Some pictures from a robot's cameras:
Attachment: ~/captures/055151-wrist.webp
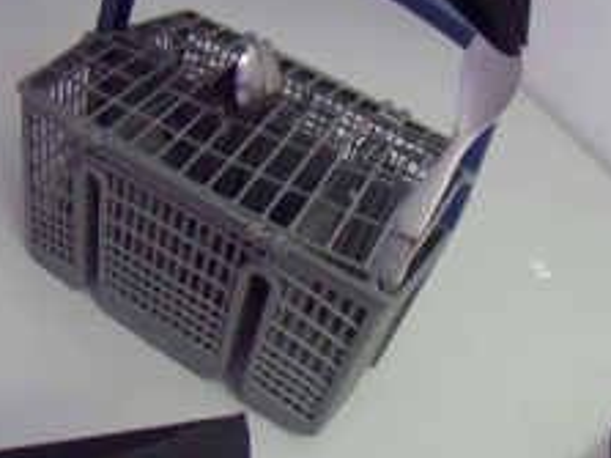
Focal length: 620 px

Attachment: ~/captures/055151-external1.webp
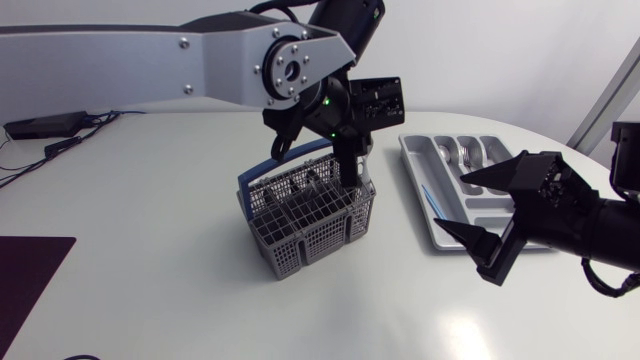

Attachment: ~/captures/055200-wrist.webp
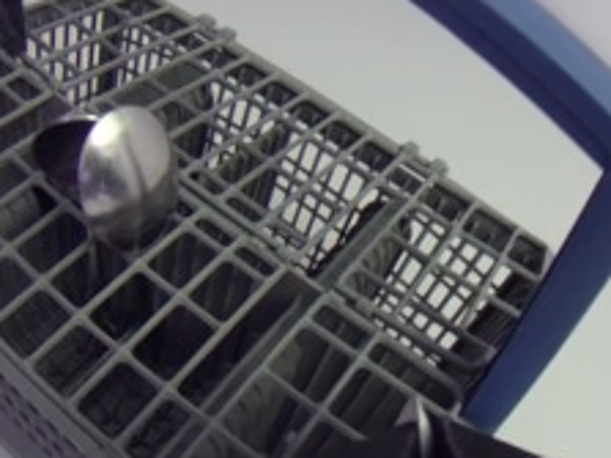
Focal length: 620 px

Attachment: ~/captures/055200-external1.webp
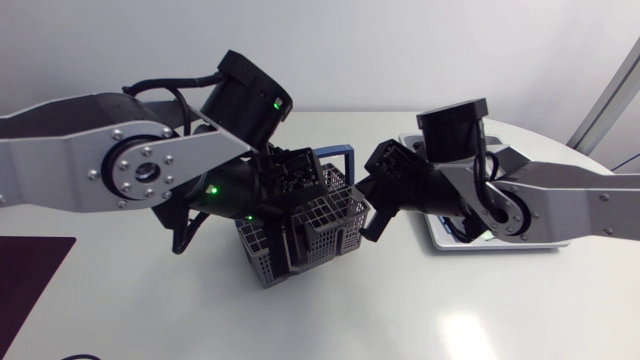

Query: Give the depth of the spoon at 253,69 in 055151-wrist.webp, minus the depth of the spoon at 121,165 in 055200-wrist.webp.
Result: 0.185 metres
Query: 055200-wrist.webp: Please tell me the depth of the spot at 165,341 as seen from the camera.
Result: 0.158 metres
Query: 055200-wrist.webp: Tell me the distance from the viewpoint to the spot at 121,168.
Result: 0.141 metres
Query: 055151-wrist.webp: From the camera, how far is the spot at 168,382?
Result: 0.333 metres
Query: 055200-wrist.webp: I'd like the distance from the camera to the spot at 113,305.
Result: 0.147 metres
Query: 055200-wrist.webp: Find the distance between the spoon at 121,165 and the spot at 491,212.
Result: 0.121 metres
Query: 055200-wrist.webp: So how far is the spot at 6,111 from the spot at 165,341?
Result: 0.096 metres
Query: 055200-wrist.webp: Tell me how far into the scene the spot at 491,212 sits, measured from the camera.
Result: 0.200 metres
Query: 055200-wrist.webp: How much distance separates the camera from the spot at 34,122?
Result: 0.186 metres
